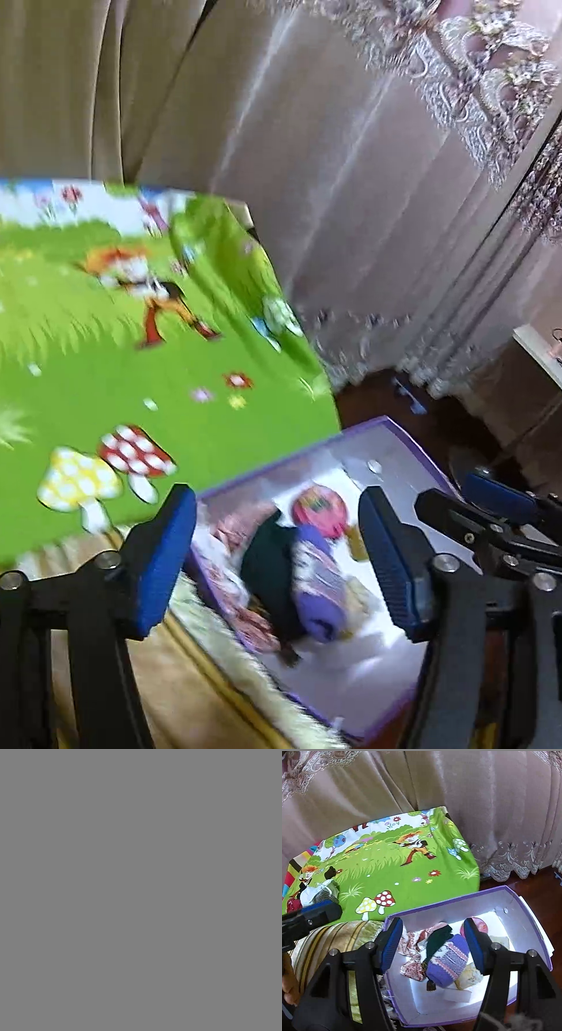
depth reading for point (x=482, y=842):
72.0cm.
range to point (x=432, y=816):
56.2cm.
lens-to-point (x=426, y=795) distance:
57.4cm.
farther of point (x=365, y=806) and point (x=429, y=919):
Point (x=365, y=806).
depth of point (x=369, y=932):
24.7cm.
